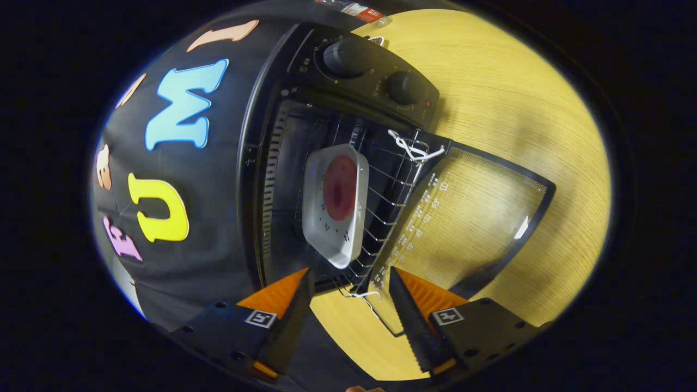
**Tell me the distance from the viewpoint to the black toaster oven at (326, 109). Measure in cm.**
The black toaster oven at (326, 109) sits about 11 centimetres away.

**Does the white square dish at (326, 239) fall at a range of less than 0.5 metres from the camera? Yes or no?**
yes

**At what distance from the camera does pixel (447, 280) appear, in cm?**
I'd say 16 centimetres.

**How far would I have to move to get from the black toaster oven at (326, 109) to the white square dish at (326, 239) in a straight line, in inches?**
Around 7 inches, point to point.

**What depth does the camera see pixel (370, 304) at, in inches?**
Roughly 11 inches.

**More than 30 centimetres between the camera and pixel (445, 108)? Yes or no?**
no

